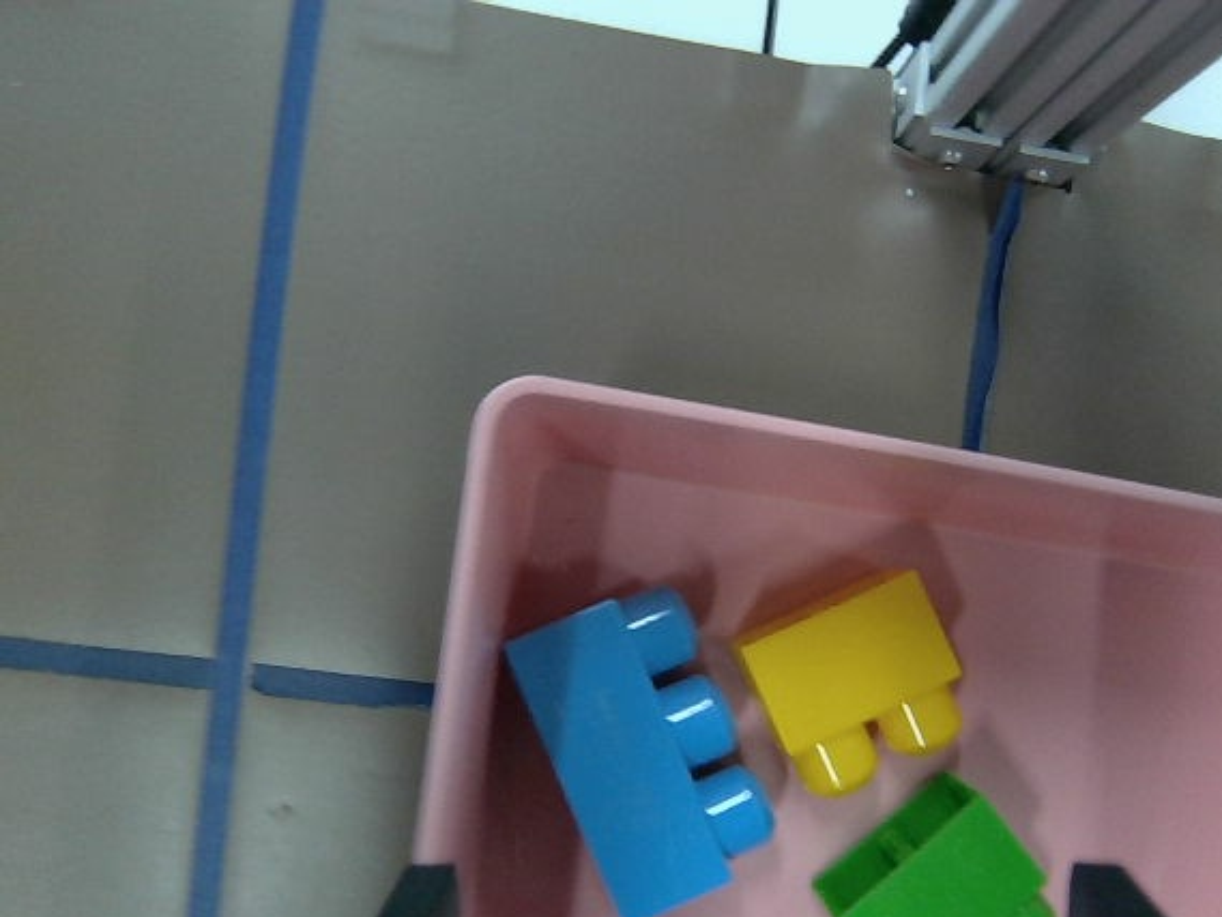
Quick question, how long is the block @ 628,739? Approx. 9.6 cm
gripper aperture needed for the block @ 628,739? Approx. 5.6 cm
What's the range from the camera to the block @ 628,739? Approx. 30.8 cm
